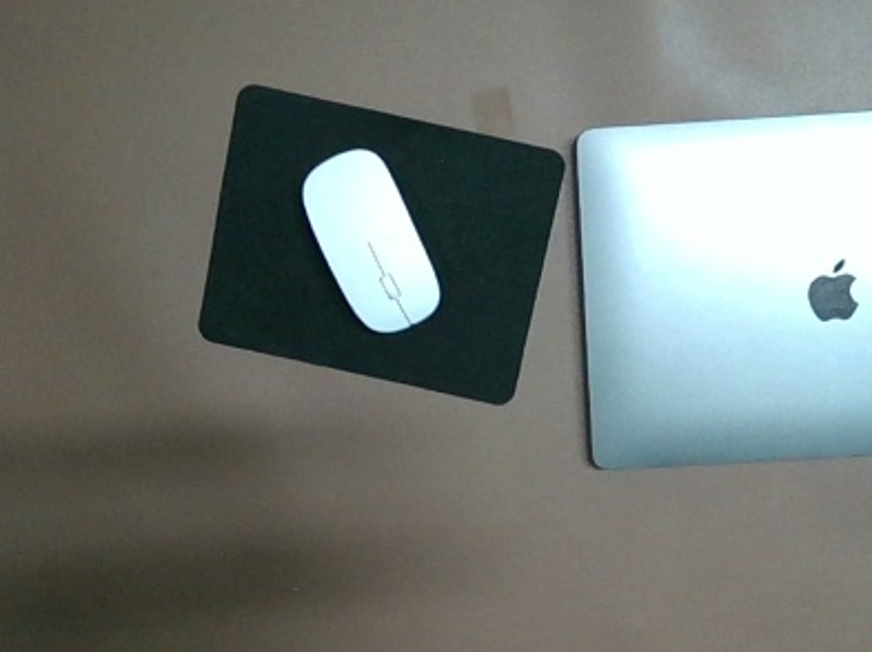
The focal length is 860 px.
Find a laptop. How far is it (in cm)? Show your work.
Location: (815, 287)
Opposite edges: (827, 115), (846, 456)
Apparent span = sqrt((846 - 827)**2 + (456 - 115)**2) = 342 px
Real span ~ 20.9 cm
Depth = focal length * real span / apparent span = 860 * 20.9 / 342 = 52.6 cm
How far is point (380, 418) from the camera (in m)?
0.555
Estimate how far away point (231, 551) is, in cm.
57.3
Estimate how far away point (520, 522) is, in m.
0.563
